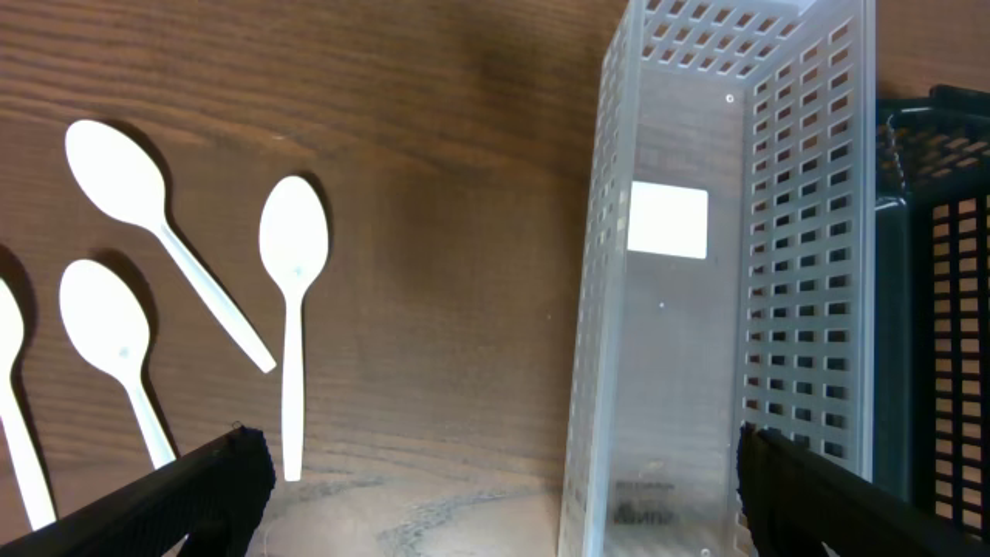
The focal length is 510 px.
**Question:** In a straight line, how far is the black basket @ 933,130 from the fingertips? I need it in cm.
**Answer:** Around 33.2 centimeters to the black basket @ 933,130.

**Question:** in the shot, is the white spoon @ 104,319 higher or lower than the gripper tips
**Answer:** The white spoon @ 104,319 is higher in the shot.

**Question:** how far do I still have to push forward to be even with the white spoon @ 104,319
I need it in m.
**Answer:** Around 0.162 meters forward.

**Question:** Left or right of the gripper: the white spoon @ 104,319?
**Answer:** I'd say left.

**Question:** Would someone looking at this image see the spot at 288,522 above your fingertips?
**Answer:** No.

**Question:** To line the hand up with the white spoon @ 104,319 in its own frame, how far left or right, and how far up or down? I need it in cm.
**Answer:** You'd move 21.4 centimeters left and 6.7 centimeters down.

